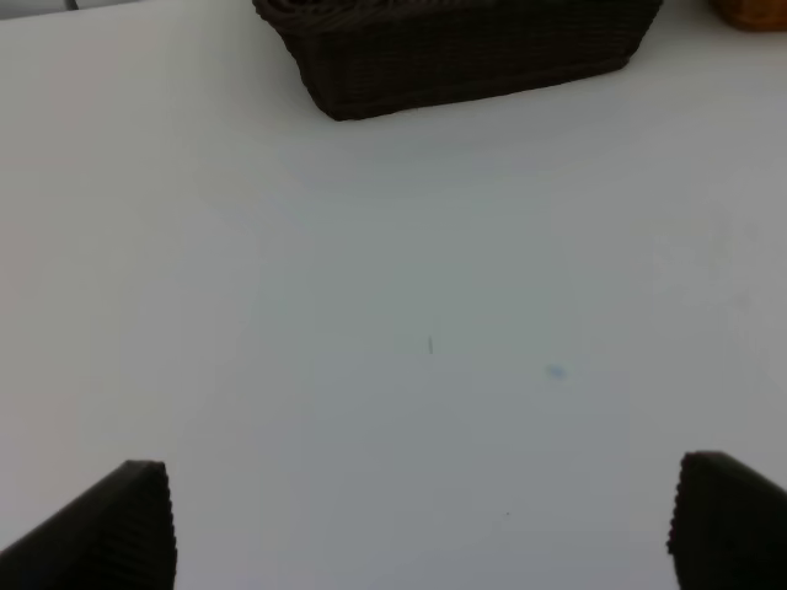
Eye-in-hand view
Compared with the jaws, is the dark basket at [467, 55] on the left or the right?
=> right
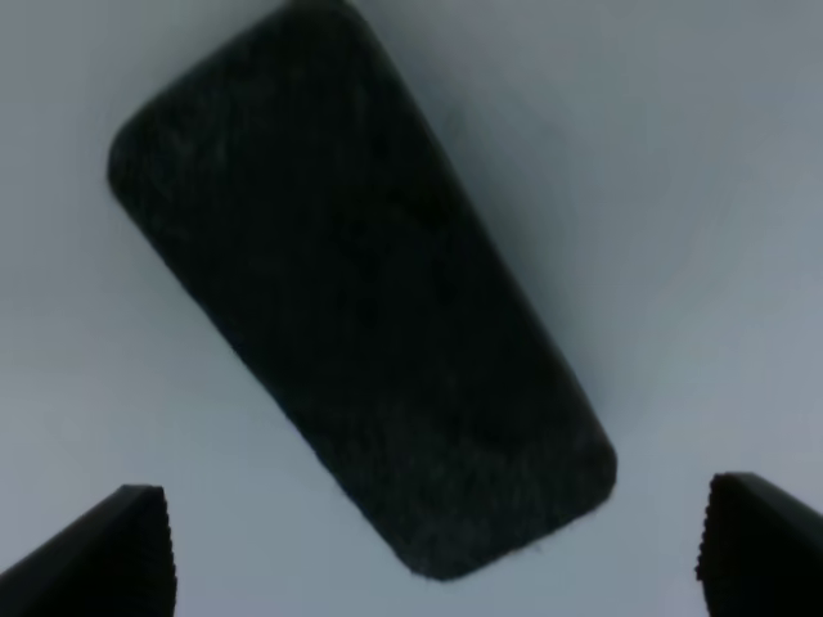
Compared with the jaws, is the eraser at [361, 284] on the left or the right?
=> left
